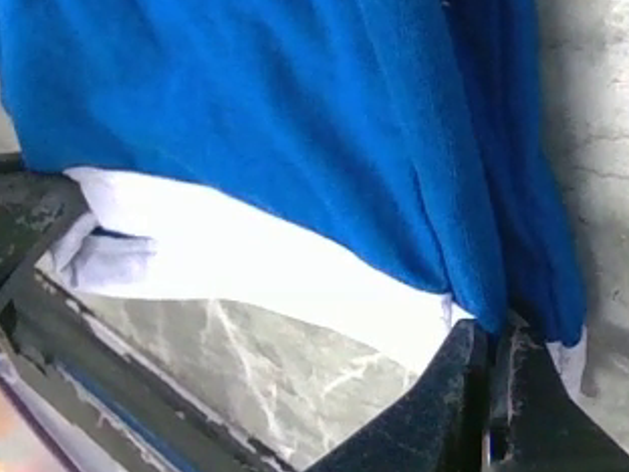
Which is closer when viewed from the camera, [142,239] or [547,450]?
[547,450]

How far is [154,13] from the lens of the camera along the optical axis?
18.5cm

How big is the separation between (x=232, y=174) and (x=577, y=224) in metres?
0.083

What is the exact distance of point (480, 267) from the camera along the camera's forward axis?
5.42 inches

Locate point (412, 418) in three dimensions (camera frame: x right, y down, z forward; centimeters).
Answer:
(1.1, 2.1, 10.1)

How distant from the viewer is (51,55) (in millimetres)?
212

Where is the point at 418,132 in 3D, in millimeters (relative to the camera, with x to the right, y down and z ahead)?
(16, -16, 133)

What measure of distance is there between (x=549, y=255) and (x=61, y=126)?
145 mm

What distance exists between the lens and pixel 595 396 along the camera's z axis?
6.06 inches

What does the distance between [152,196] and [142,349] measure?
140 mm

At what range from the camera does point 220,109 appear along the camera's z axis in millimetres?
187

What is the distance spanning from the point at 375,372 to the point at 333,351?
0.057ft

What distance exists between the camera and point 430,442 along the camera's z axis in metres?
0.091

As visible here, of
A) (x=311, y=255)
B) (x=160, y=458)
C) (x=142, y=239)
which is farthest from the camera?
(x=160, y=458)

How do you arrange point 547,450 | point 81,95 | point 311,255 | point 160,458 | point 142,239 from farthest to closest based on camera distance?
point 160,458, point 142,239, point 81,95, point 311,255, point 547,450

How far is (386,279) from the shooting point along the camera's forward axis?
0.568 feet

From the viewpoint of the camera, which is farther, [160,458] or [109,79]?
[160,458]

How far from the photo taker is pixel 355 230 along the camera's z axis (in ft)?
0.538

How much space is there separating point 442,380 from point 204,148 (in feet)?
0.325

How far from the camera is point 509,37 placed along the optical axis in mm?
123

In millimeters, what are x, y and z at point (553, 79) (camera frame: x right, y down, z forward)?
(35, -23, 125)

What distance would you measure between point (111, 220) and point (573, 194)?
0.163 m
